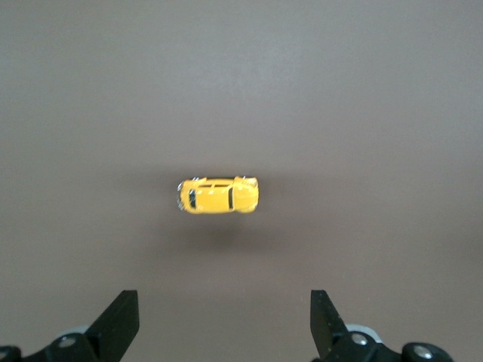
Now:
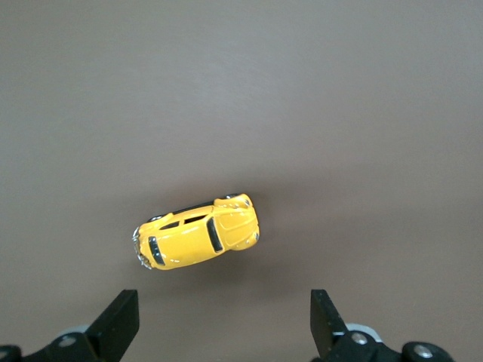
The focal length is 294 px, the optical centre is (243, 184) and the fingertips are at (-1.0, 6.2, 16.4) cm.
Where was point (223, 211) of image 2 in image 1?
[239, 185]
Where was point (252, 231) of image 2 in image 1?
[253, 203]
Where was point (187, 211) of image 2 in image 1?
[216, 179]
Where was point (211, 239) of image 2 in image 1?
[229, 200]
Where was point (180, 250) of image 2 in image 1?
[208, 202]
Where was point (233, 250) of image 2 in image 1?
[238, 211]
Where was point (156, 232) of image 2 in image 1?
[195, 188]
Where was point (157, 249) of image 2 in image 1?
[193, 198]
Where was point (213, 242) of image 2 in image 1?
[230, 203]
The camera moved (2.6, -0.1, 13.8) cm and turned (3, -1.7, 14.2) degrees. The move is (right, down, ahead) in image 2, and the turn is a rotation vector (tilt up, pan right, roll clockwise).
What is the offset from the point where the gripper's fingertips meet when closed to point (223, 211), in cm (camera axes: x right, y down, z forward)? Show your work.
Match in image 1: (239, 185)
Lens distortion: small
Corrected for the turn = (239, 185) rotated by (-3, 1.7, -14.2) degrees = (250, 200)
Shift in x = 250 - 223 = 27 px
Pixels from centre = 250 - 243 = 7 px
Depth = (focal length * move right - pixels from centre * move ahead) / shift = (294 * 2.6 - 7 * 13.8) / 27 = (764.4 - 96.6) / 27 = 667.8 / 27 = 24.7 cm
Right of the camera = (x - centre x) * depth / focal length = (223 - 243) * 24.7 / 294 = -1.7 cm
Down from the camera = (y - centre y) * depth / focal length = (211 - 184) * 24.7 / 294 = 2.3 cm
From the fingertips = (right, down, depth) - fingertips = (-1.7, 2.3, 24.7) - (-1.0, 6.2, 16.4) = (-0.7, -3.9, 8.3) cm
Between the fingers? no
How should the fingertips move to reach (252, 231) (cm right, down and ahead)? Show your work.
Match in image 1: (253, 203)
Lens distortion: small
Corrected for the turn = (253, 203) rotated by (-3, 1.7, -14.2) degrees = (268, 214)
Shift in y = 214 - 231 = -17 px
Pixels from centre = 214 - 184 = 30 px
Depth = (focal length * move down - pixels from centre * move ahead) / shift = (294 * (-0.1) - 30 * 13.8) / (-17) = (-29.4 - 414) / (-17) = -443.4 / (-17) = 26.1 cm
Right of the camera = (x - centre x) * depth / focal length = (252 - 243) * 26.1 / 294 = 0.8 cm
Down from the camera = (y - centre y) * depth / focal length = (231 - 184) * 26.1 / 294 = 4.2 cm
From the fingertips = (right, down, depth) - fingertips = (0.8, 4.2, 26.1) - (-1.0, 6.2, 16.4) = (1.8, -2.0, 9.7) cm
Between the fingers? no
